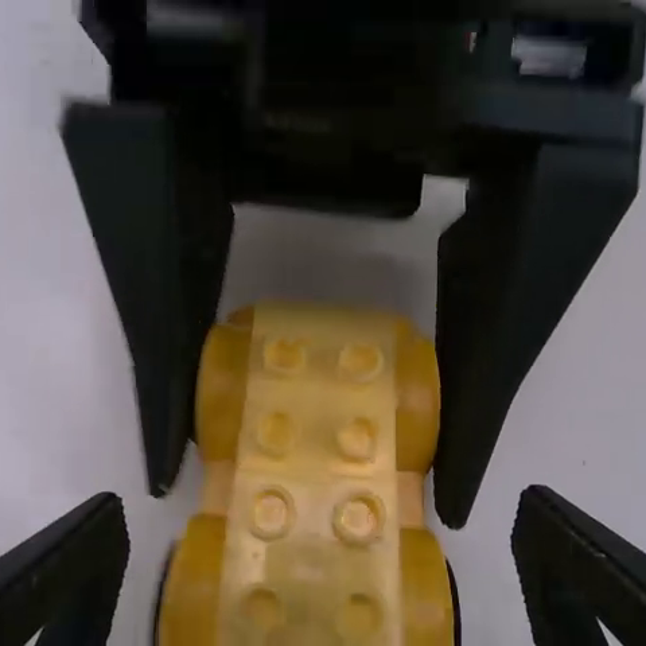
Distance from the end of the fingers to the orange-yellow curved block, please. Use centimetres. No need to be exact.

1 cm

